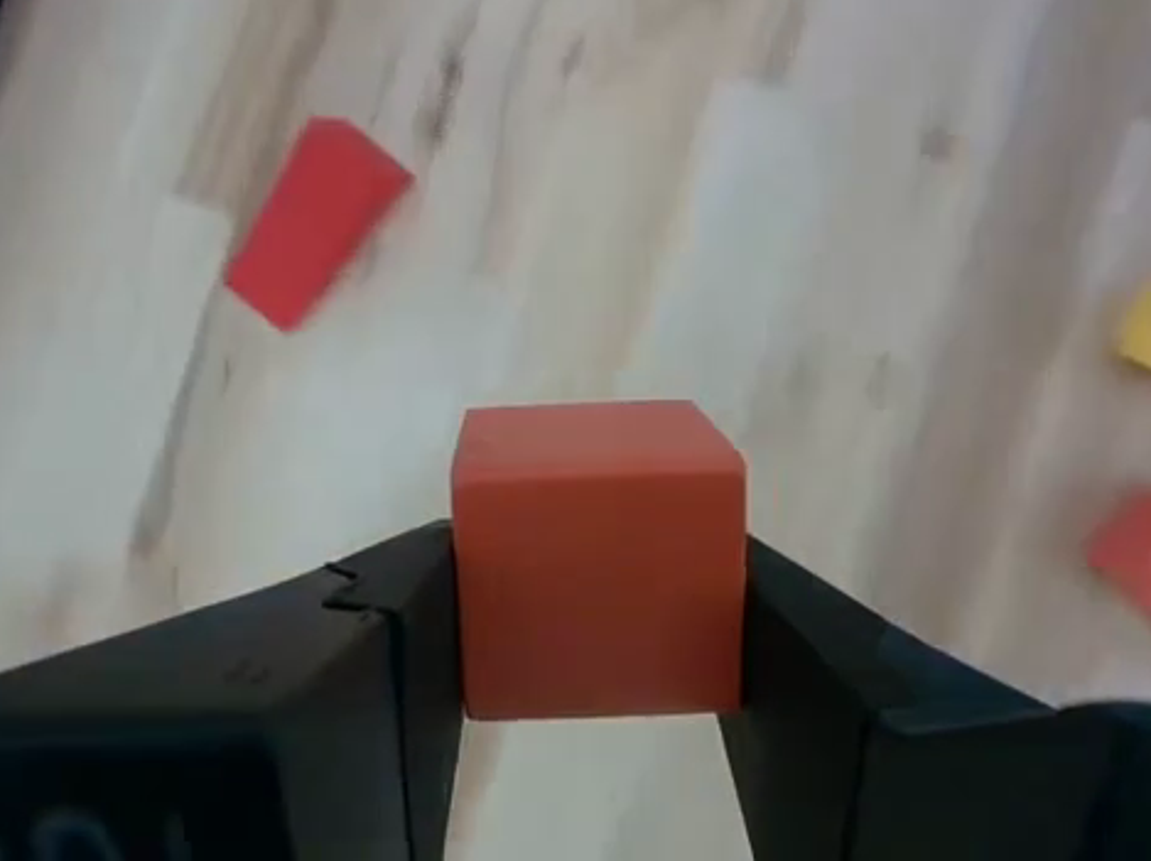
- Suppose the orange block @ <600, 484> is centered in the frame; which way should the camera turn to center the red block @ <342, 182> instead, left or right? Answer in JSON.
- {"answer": "left"}
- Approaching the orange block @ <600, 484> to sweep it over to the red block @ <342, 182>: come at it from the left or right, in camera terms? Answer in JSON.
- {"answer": "right"}
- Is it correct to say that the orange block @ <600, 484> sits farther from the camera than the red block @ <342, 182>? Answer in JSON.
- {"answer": "no"}
